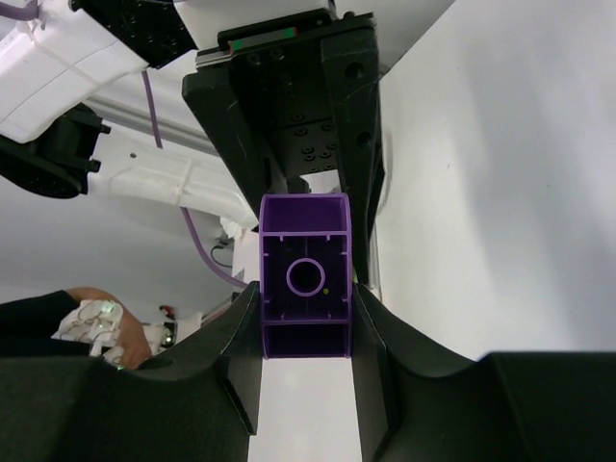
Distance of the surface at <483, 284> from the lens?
Around 36.6 cm.
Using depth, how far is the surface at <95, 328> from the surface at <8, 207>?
64.0 cm or so.
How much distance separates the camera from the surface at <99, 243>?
Depth: 146.4 cm.
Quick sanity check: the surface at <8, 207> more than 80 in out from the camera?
no
